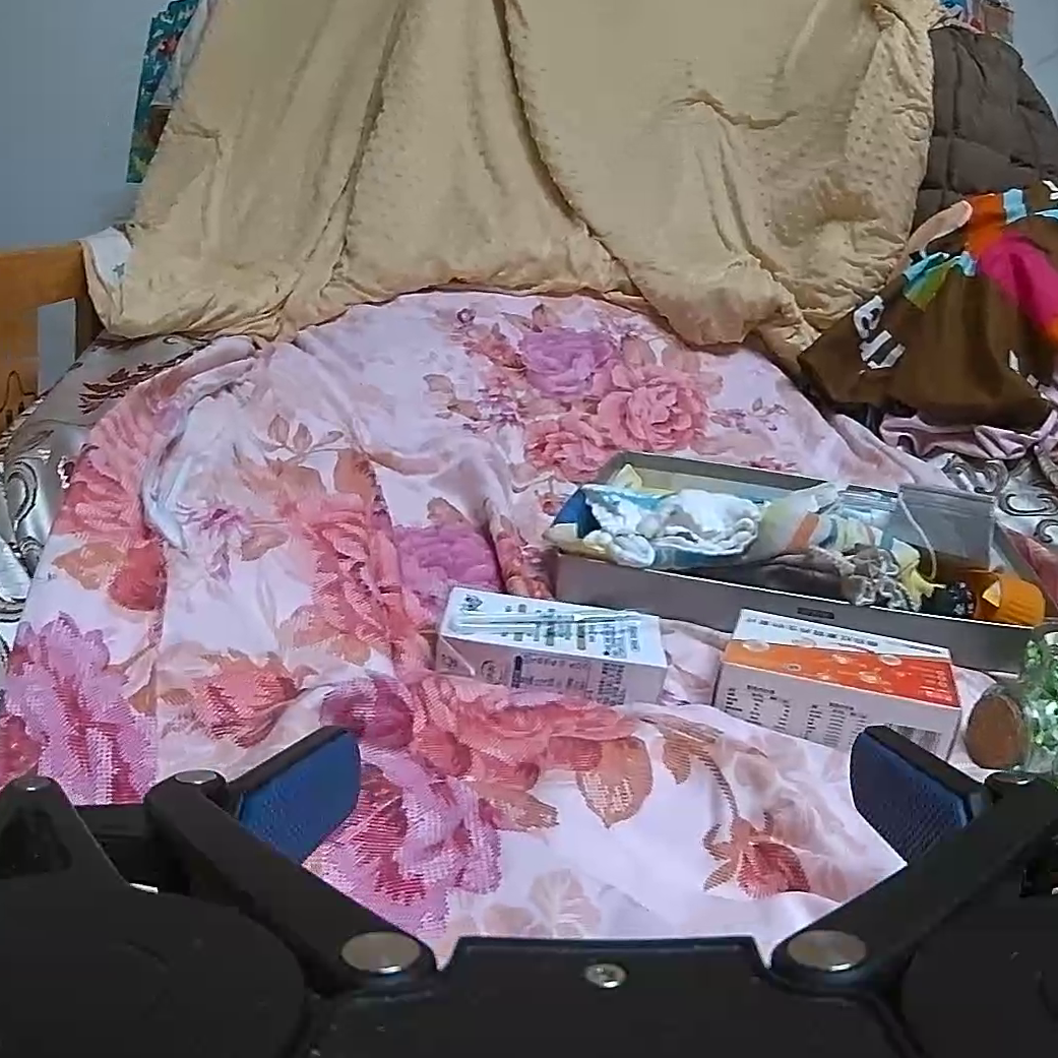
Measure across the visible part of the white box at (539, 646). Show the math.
Real size ≈ 11.2 cm
Endpoints: (440, 632), (666, 665)
Apparent size = sqrt((666 - 440)^2 + (665 - 632)^2) = 228 px
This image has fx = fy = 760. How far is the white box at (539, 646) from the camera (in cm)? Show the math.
Distance = focal length * real size / apparent size = 760 * 11.2 / 228 = 37.3 cm
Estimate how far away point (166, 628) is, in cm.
26.0
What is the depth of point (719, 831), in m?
0.276
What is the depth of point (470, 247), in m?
0.909
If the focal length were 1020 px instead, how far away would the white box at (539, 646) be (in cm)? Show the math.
Distance = focal length * real size / apparent size = 1020 * 11.2 / 228 = 50.1 cm
